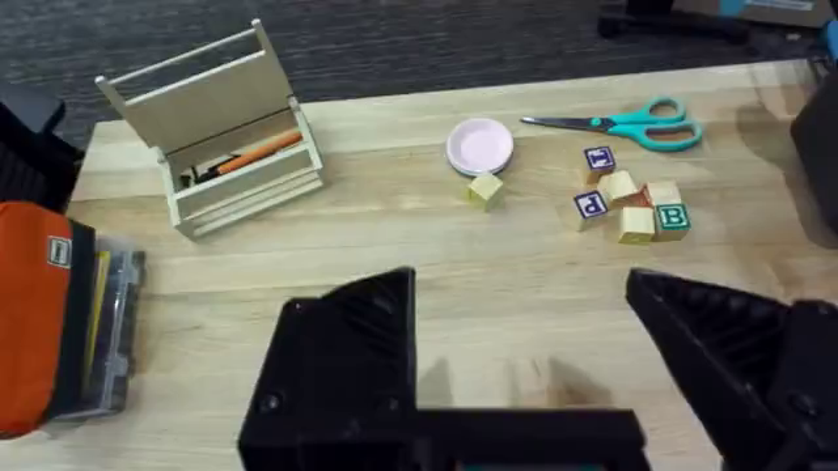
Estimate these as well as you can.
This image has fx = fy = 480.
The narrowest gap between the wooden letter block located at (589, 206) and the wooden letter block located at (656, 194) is 45 mm.
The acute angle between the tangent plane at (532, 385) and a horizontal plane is 2 deg.
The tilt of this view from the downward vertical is 27 deg.
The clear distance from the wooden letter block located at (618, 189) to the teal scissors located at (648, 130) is 60 mm.
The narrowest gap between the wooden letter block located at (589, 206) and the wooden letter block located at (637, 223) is 16 mm.
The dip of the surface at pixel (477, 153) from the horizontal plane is 2 deg.
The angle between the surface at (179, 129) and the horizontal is 82 deg.
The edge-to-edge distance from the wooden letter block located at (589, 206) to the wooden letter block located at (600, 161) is 28 mm.
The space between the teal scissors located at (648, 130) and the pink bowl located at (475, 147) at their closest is 24 mm.
